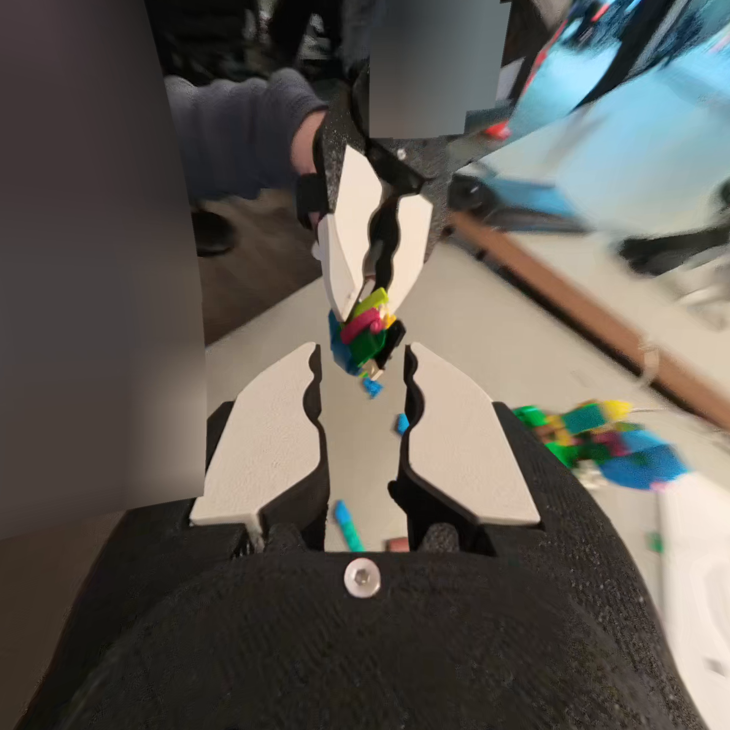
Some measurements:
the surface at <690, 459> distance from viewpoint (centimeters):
35
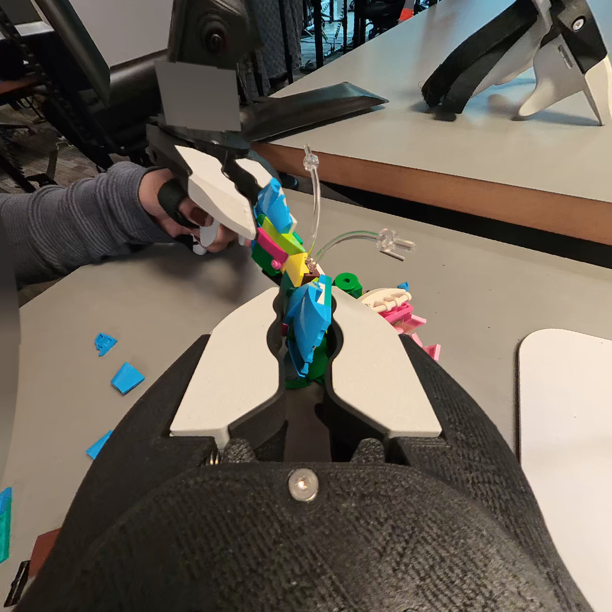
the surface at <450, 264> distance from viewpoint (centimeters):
23
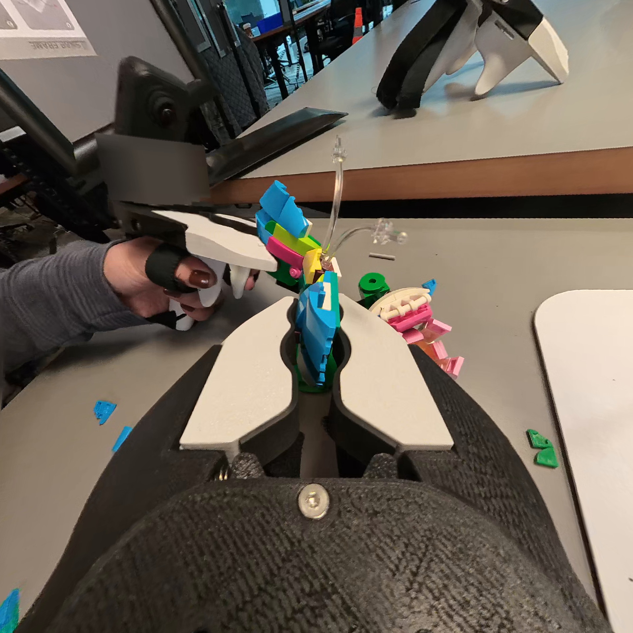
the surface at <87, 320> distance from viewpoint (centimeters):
22
